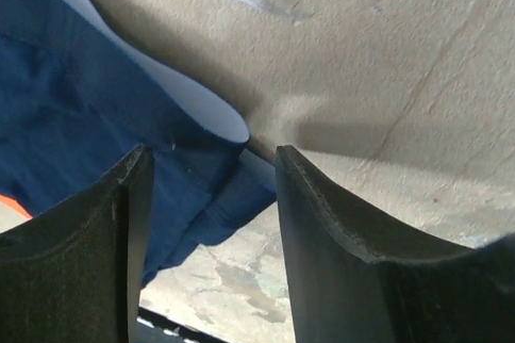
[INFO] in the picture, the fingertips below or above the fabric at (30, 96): below
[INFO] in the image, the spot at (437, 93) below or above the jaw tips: above
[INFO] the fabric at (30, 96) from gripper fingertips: 8.0 centimetres
